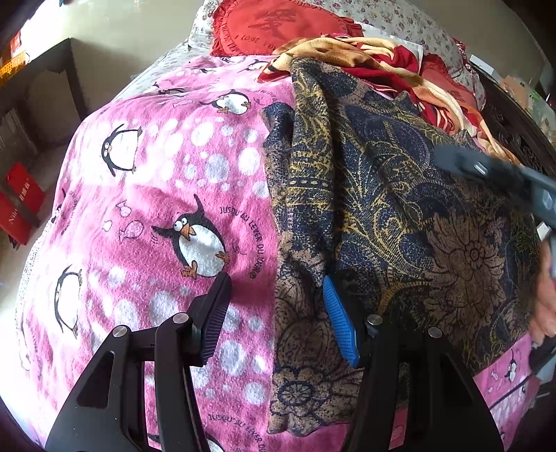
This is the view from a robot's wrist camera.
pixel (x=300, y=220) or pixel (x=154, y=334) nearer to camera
Pixel (x=154, y=334)
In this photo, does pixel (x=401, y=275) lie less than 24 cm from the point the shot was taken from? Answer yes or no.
Yes
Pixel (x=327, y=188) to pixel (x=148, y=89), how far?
Approx. 35.5 cm
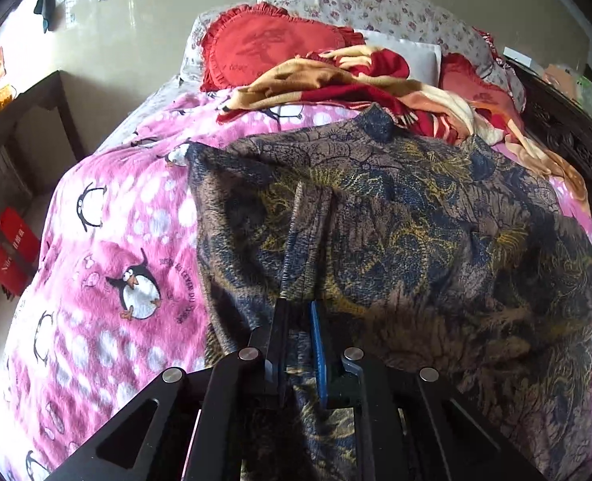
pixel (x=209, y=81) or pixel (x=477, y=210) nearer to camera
Pixel (x=477, y=210)
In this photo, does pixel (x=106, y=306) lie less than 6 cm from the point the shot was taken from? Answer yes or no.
No
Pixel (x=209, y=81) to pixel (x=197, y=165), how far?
Approx. 57.8 cm
